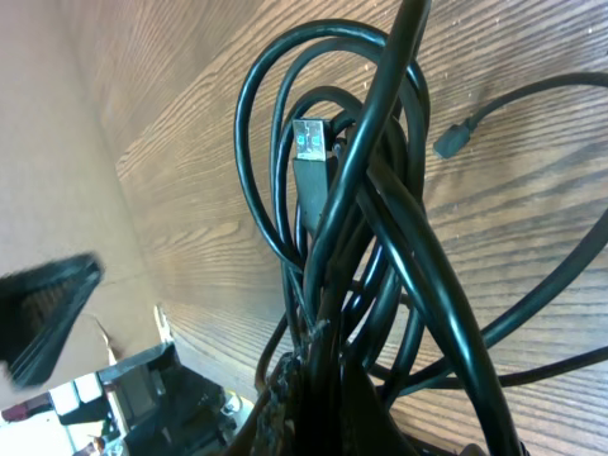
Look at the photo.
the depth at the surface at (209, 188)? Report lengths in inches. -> About 20 in.
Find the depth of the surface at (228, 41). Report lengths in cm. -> The camera is 38 cm from the surface at (228, 41).
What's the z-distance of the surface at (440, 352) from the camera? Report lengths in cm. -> That's 28 cm.
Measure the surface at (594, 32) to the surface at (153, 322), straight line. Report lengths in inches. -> Roughly 34 in.
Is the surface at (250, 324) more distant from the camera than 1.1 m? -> nope
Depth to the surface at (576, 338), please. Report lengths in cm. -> Maybe 20 cm.
